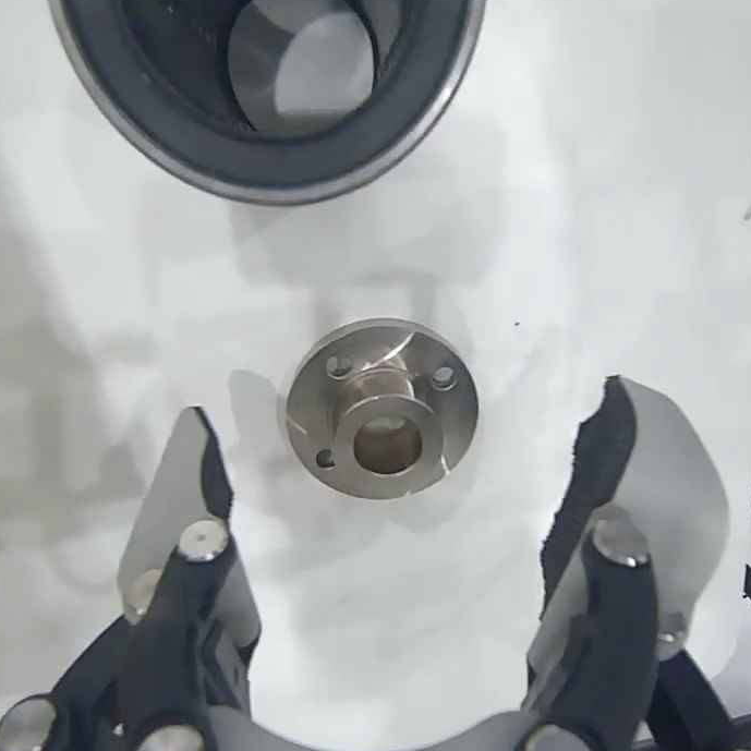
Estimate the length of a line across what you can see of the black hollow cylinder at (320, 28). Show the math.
Real span ≈ 5.0 cm
Edge pixels: (58, 28), (479, 28)
Span in pixels = 479 - 58 = 421 px
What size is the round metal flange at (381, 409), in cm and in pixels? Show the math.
Real span ≈ 5.5 cm
Edge pixels: (286, 409), (477, 409)
Span in pixels = 477 - 286 = 191 px
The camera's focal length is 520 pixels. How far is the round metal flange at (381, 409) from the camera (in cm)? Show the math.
Depth = focal length * real span / span in pixels = 520 * 5.5 / 191 = 15.0 cm
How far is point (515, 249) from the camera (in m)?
0.141
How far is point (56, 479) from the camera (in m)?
0.161
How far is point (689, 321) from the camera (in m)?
0.154
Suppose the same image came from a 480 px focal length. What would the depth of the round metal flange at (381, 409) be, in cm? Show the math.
Depth = focal length * real span / span in pixels = 480 * 5.5 / 191 = 13.8 cm
